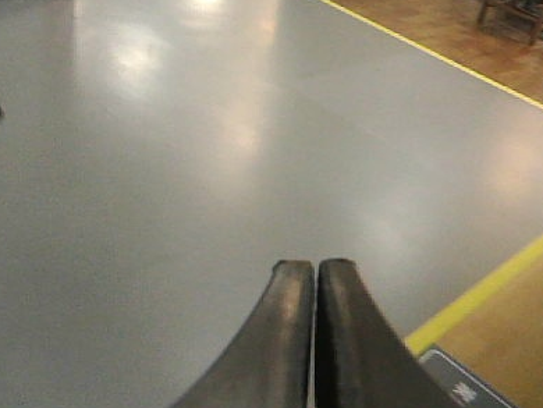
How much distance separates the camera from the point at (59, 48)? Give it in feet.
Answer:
approximately 9.8 feet
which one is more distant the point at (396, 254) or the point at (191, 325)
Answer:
the point at (396, 254)
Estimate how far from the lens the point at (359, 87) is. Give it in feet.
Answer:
approximately 10.6 feet
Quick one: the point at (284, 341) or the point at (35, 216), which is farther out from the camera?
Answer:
the point at (35, 216)
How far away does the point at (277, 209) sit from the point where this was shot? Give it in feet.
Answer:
approximately 7.5 feet
